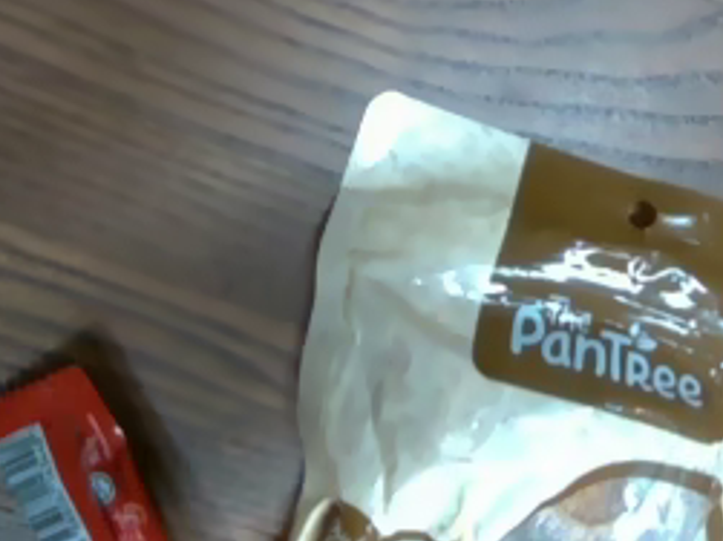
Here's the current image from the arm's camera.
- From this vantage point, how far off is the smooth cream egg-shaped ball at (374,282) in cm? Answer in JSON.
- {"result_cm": null}
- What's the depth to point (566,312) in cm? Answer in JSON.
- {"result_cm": 23.1}
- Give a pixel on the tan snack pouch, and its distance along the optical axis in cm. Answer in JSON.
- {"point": [589, 407], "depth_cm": 22.7}
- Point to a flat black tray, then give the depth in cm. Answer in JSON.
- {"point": null, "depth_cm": null}
